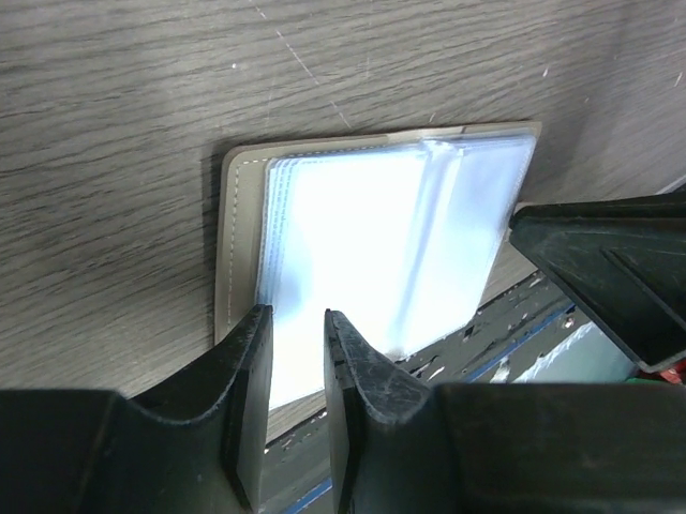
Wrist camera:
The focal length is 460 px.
estimated depth of pixel (187, 357) = 0.15 meters
depth reading for pixel (462, 247) = 0.21 meters
estimated depth of pixel (60, 330) = 0.11 meters
